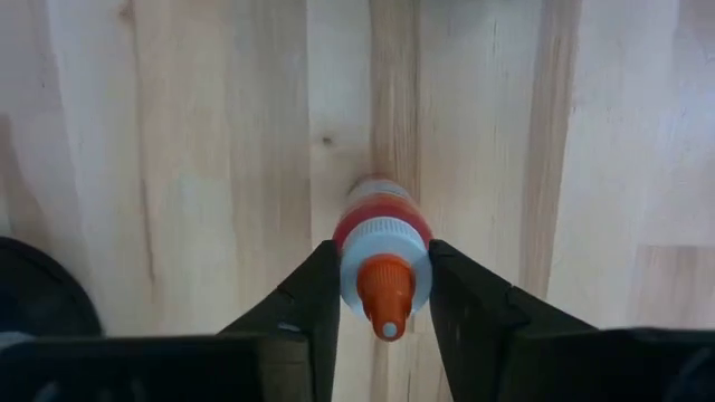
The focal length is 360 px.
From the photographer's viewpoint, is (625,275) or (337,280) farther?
(625,275)

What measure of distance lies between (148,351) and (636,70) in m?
0.223

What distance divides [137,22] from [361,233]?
0.170m

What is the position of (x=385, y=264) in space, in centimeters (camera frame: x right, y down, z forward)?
(0.8, 1.6, 9.4)

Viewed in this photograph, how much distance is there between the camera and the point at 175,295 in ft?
0.698

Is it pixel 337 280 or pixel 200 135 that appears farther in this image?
pixel 200 135

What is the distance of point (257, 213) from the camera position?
200 millimetres

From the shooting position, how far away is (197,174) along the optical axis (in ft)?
0.647

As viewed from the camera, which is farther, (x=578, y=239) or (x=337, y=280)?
(x=578, y=239)

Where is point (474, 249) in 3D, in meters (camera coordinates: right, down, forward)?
(0.064, 0.027, 0.197)

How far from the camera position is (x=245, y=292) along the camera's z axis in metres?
0.210

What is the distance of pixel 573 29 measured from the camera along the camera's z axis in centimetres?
17.2

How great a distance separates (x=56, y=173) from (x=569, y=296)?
29.3 centimetres

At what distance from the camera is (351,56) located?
0.181 m

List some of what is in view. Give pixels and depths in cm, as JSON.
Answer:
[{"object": "orange-topped bottle", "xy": [381, 248], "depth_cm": 9.7}]

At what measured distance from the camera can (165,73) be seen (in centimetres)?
18.7

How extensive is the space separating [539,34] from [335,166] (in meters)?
0.118

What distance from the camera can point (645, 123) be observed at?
179 millimetres
